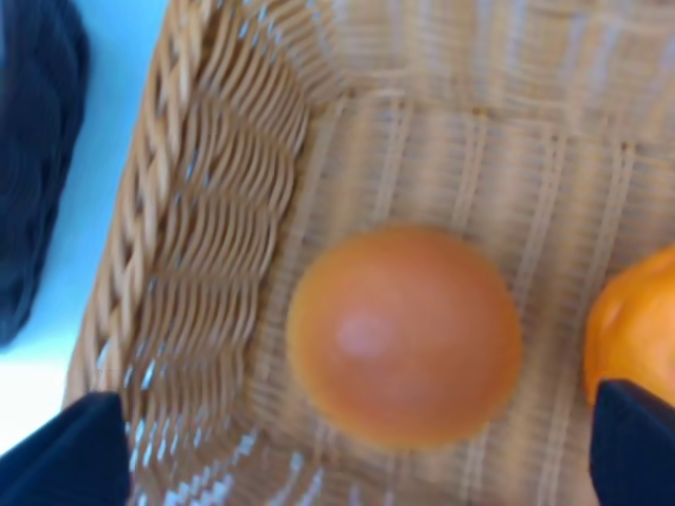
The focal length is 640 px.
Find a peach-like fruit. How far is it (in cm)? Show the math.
Location: (404, 336)
Edge pixels: (399, 226), (410, 447)
Apparent size = sqrt((410 - 399)^2 + (447 - 226)^2) = 221 px
Real size ≈ 6.5 cm
Depth = focal length * real size / apparent size = 640 * 6.5 / 221 = 18.8 cm
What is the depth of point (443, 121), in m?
0.229
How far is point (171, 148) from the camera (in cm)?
17.1
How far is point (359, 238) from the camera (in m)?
0.197
